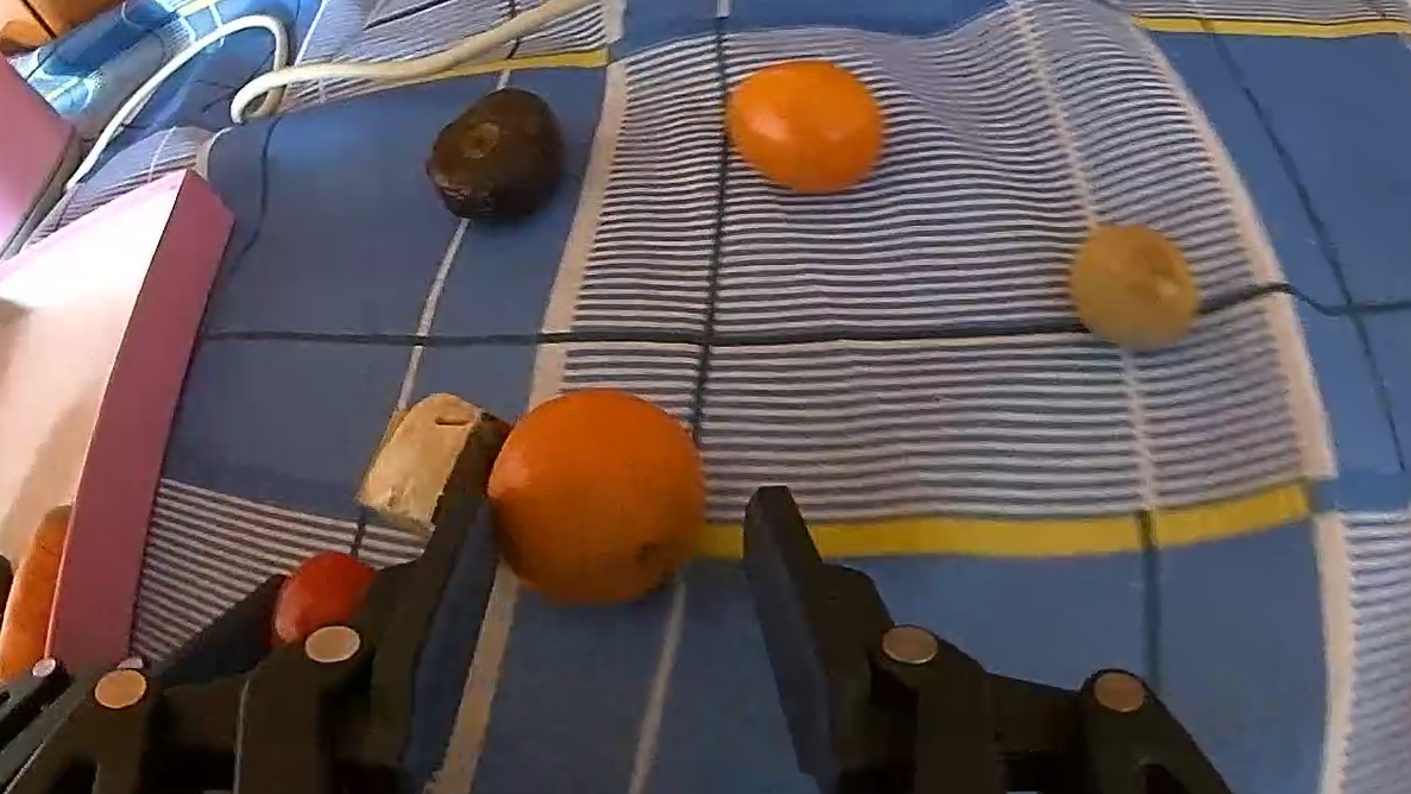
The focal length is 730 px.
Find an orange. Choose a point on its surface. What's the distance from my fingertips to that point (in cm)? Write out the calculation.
Where the fingertips would meet: at (625, 511), depth ~ 12.9 cm
Orange: at (598, 496), depth ~ 10.2 cm
Ahead = object depth - fingertip depth = 10.2 - 12.9 = -2.7 cm
Right of the fingertips ~ -0.4 cm
Down from the fingertips ~ -1.0 cm
Total distance = sqrt(ahead**2 + right**2 + down**2) = sqrt((-2.7)**2 + (-0.4)**2 + (-1.0)**2) = 2.9 cm
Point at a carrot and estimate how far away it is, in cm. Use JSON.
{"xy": [30, 603], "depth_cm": 13.8}
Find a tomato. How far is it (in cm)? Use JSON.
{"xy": [321, 592], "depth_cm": 12.7}
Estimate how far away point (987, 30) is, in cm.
18.1
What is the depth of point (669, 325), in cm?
16.8
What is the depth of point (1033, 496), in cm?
11.9
